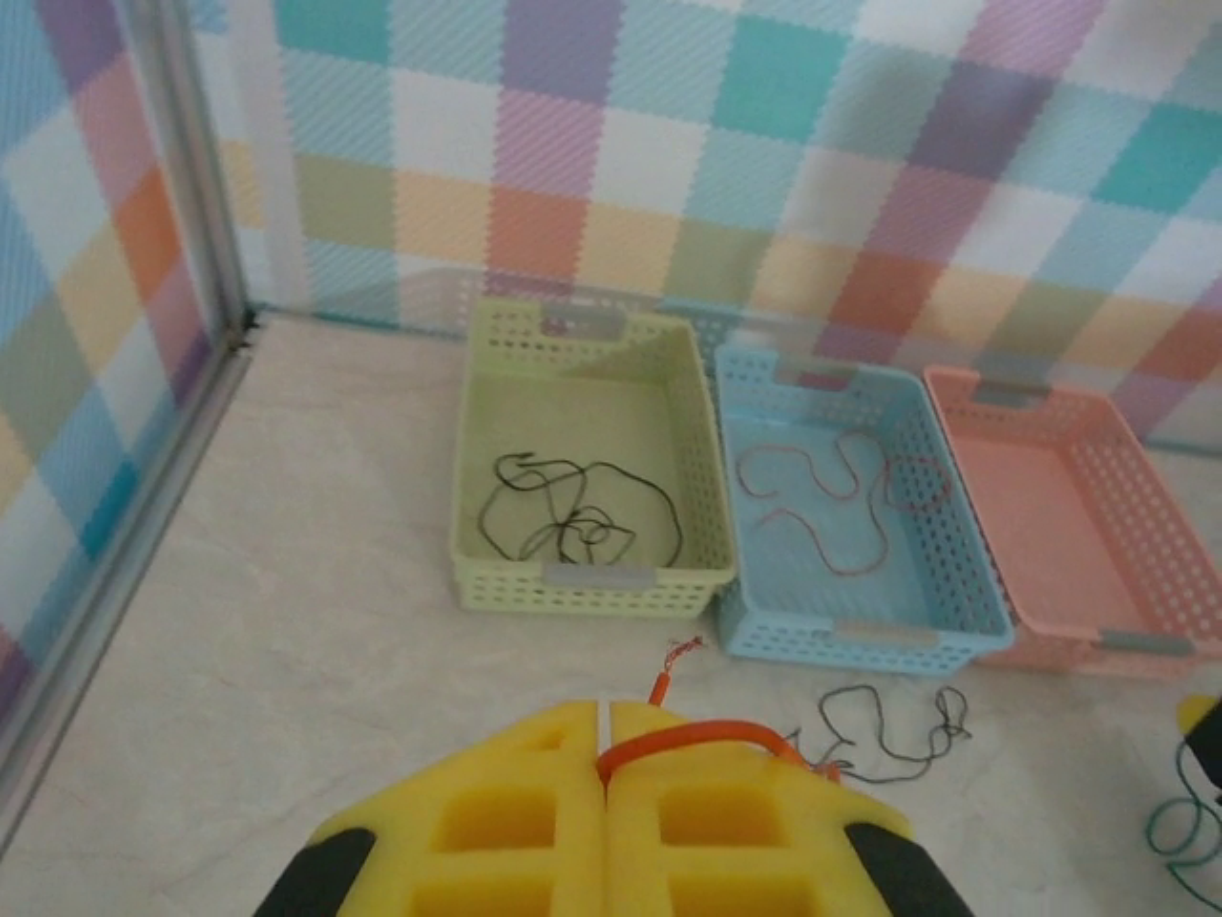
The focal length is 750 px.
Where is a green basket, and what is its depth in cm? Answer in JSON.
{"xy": [583, 383], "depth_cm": 75.4}
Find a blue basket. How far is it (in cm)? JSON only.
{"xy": [913, 602], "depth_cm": 64.9}
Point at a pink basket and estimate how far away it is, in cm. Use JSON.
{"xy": [1110, 577], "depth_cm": 70.8}
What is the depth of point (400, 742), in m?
0.504
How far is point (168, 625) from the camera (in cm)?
52.8
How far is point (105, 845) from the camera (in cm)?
43.6
